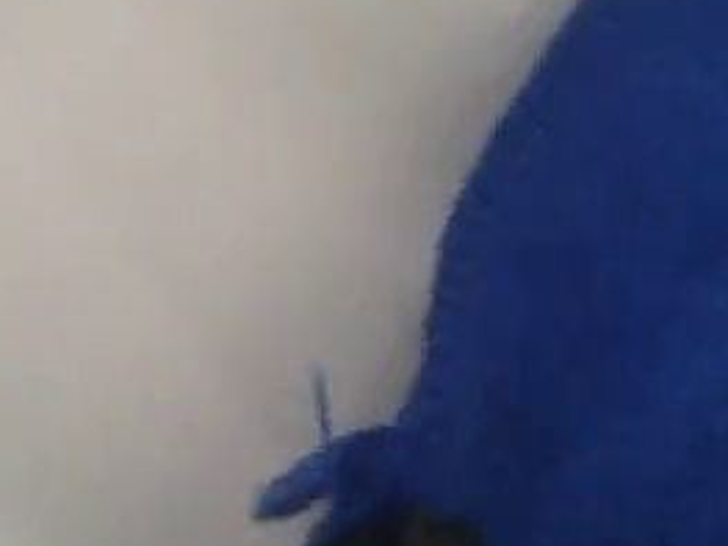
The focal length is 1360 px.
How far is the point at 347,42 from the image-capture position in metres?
0.192

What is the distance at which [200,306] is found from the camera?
0.602ft

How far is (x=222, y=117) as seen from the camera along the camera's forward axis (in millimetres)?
187

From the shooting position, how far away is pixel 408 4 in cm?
19.4

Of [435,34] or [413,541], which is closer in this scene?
[413,541]

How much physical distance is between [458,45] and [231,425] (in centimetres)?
6.3

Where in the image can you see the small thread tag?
[311, 478]

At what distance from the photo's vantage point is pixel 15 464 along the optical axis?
0.586ft

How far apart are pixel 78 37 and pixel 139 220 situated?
27 mm

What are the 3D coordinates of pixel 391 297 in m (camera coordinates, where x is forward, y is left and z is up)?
(0.187, -0.004, -0.003)

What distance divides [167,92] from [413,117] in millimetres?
34

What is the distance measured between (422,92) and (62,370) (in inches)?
2.47

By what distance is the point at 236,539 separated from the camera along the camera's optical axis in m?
0.182

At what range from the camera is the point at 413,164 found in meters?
0.190

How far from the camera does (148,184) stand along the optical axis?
0.606 feet

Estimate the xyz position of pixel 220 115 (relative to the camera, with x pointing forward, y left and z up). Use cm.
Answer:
(18.7, 2.0, 2.2)
